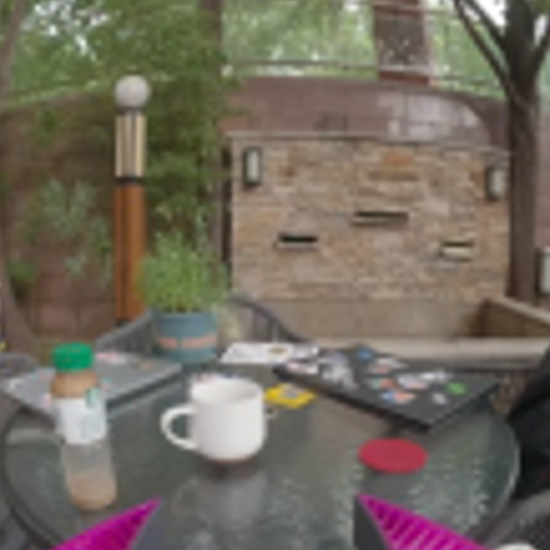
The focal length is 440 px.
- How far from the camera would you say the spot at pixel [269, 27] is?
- approximately 359.4 cm
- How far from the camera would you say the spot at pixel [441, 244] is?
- approximately 384.7 cm
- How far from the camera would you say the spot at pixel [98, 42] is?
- approximately 310.9 cm
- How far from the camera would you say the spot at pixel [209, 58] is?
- approximately 311.0 cm
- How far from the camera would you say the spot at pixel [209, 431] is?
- approximately 47.6 cm
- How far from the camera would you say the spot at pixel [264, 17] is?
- approximately 357.4 cm
